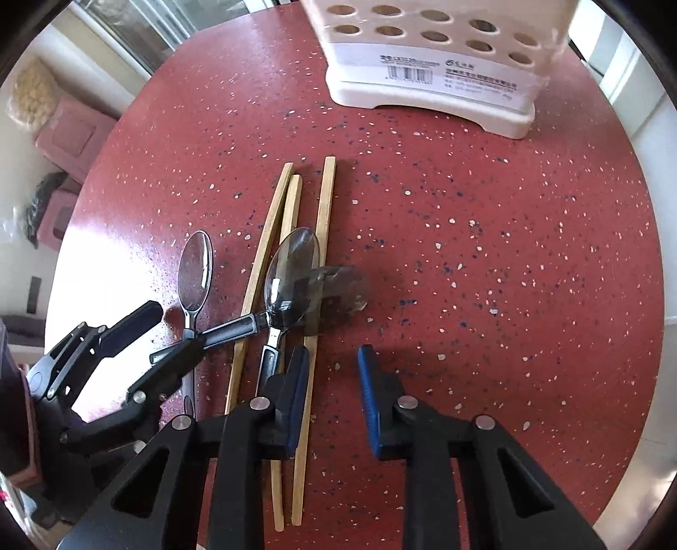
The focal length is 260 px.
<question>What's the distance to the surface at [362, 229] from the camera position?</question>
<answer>Its depth is about 0.139 m.</answer>
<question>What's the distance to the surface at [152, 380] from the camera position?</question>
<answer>Its depth is about 0.105 m.</answer>
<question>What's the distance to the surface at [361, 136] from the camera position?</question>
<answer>Its depth is about 0.149 m.</answer>
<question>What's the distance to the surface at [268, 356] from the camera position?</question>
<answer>Its depth is about 0.132 m.</answer>
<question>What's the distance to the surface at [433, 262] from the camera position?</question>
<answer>Its depth is about 0.128 m.</answer>
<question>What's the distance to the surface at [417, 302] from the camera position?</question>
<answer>Its depth is about 0.127 m.</answer>
